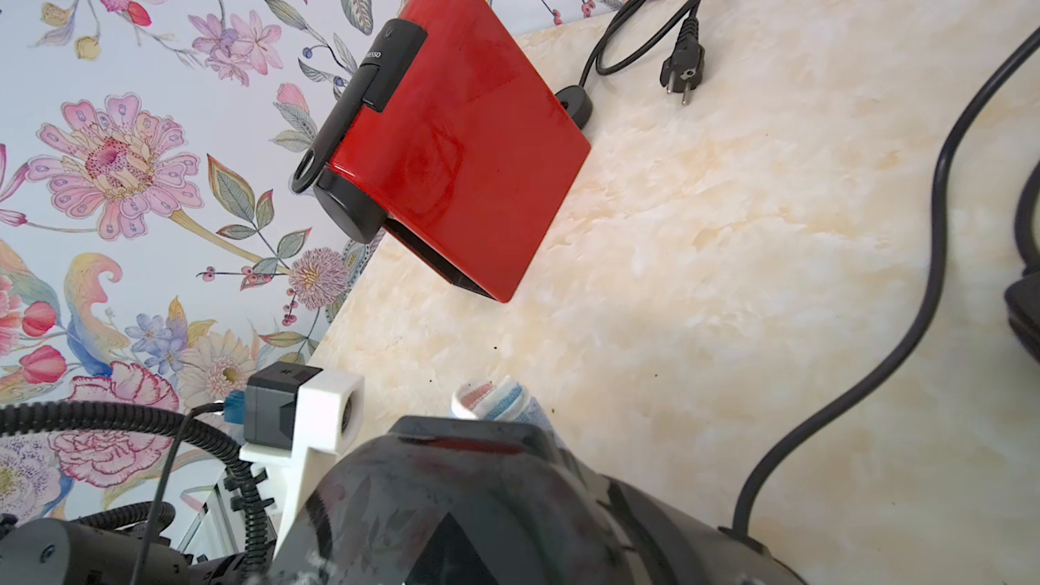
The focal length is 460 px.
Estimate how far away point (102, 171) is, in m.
0.531
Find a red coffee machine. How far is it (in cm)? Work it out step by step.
Pixel: (448, 150)
Edge pixels: (351, 76), (563, 199)
Apparent size = √((563 - 351)² + (199 - 76)²) = 245 px
Physical size ≈ 21.3 cm
Distance from the camera = focal length × physical size / apparent size = 460 × 21.3 / 245 = 40.0 cm
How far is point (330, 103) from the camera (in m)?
0.658
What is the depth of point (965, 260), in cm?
24.7
